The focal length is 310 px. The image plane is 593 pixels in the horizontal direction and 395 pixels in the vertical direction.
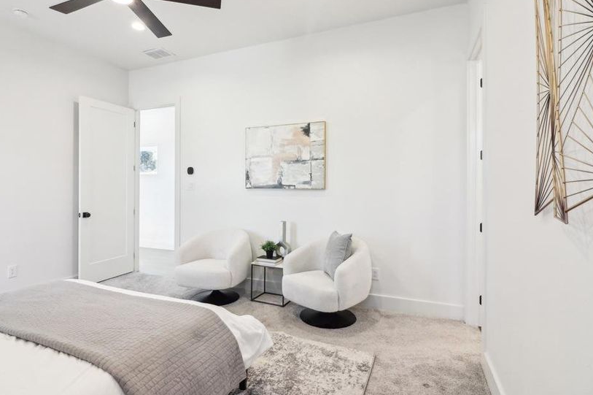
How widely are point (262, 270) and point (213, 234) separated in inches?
28.9

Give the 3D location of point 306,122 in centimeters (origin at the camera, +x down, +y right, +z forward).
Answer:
(-83, 11, 343)

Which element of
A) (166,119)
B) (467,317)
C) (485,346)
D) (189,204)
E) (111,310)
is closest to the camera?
(111,310)

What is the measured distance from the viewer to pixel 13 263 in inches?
125

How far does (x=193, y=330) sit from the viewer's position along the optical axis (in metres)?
1.50

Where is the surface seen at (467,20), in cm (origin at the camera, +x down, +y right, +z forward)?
(-163, 158, 291)

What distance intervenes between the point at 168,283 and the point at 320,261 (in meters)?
2.03

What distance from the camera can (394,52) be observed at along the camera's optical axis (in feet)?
10.3

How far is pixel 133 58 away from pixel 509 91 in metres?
4.26

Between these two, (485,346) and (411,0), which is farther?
(411,0)

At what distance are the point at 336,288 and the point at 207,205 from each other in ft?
7.06

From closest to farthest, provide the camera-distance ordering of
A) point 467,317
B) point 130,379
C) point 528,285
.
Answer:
point 130,379 → point 528,285 → point 467,317

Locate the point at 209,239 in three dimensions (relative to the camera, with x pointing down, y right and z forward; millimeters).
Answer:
(505, -1042, 3659)

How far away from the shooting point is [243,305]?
3.21 m

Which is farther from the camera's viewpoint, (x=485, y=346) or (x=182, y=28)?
(x=182, y=28)

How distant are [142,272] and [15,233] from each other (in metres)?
1.57

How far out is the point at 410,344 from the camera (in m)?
2.43

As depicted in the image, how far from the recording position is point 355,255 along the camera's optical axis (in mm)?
2778

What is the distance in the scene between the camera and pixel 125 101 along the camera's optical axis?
4427 mm

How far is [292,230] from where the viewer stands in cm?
352

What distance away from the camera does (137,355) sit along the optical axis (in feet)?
3.99

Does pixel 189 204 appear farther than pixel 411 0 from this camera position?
Yes

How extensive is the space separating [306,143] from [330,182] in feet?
1.66
